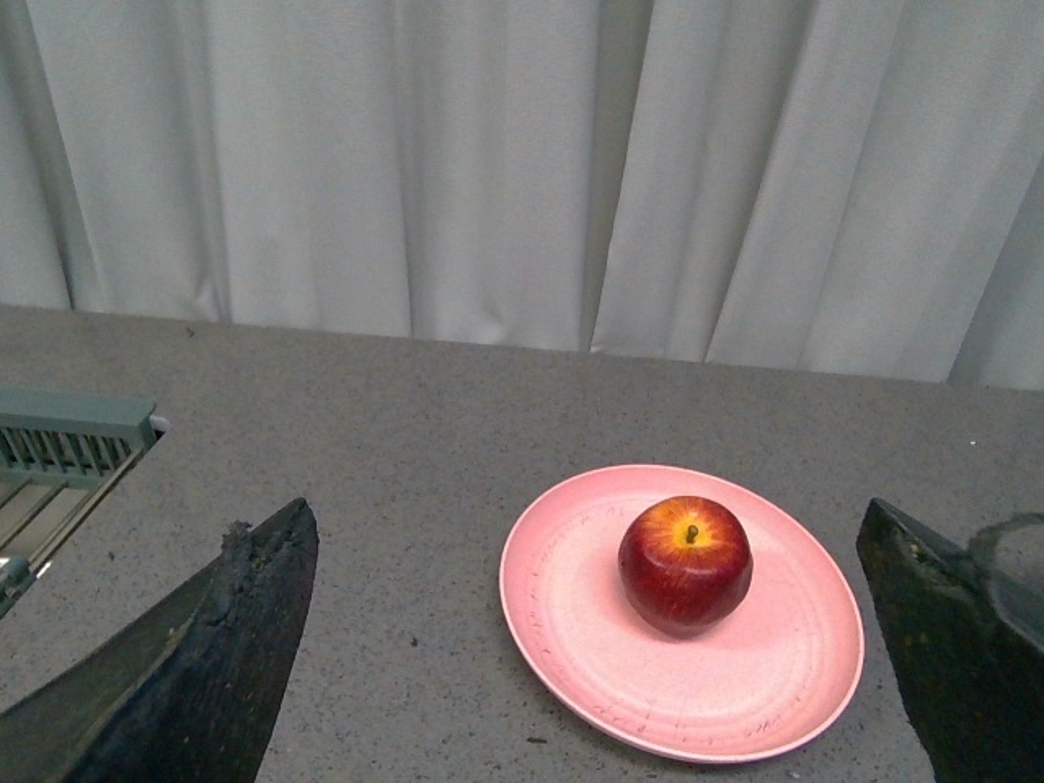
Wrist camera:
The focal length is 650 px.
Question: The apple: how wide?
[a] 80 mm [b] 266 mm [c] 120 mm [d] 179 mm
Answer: a

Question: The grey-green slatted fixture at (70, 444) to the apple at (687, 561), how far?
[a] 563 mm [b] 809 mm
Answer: a

